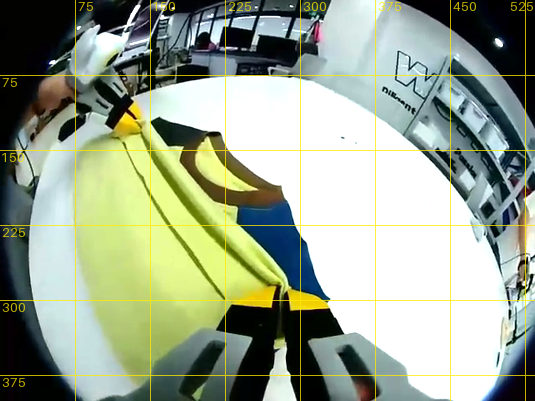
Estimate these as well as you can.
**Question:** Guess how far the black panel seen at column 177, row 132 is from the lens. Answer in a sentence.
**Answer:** The camera sees the black panel seen at column 177, row 132 at a depth of 0.203 meters.

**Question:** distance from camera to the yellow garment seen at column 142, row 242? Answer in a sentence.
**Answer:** The camera sees the yellow garment seen at column 142, row 242 at a depth of 0.108 meters.

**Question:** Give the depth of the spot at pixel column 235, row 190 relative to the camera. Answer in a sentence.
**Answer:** Looking through the camera, the spot at pixel column 235, row 190 is about 0.168 meters away.

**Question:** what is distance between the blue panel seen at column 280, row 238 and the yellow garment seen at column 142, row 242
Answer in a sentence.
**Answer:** Taking depth into account, the blue panel seen at column 280, row 238 and the yellow garment seen at column 142, row 242 are 0.115 meters apart.

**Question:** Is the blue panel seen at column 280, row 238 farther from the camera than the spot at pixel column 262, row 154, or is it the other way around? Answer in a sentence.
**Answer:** Seen from the camera, of the blue panel seen at column 280, row 238 and the spot at pixel column 262, row 154 the further one is the spot at pixel column 262, row 154.

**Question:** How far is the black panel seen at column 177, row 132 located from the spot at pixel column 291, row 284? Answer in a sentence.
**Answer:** The distance from the black panel seen at column 177, row 132 to the spot at pixel column 291, row 284 is 0.237 meters.

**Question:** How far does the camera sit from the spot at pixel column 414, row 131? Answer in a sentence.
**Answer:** As far as I can tell, the spot at pixel column 414, row 131 is 1.226 meters from the camera.

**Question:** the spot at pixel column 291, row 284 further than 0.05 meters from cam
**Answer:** yes

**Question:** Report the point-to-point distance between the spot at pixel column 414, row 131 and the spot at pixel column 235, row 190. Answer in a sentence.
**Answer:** The distance from the spot at pixel column 414, row 131 to the spot at pixel column 235, row 190 is 1.911 meters.

